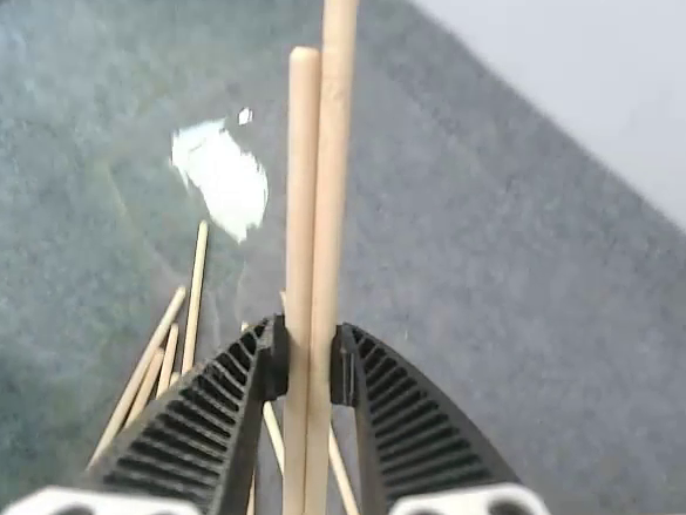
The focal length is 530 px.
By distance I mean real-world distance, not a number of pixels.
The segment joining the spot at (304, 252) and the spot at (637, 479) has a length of 0.302 meters.
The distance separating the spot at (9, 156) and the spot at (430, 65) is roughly 0.336 meters.
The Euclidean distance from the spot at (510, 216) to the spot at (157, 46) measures 0.312 meters.
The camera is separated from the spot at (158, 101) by 0.406 meters.
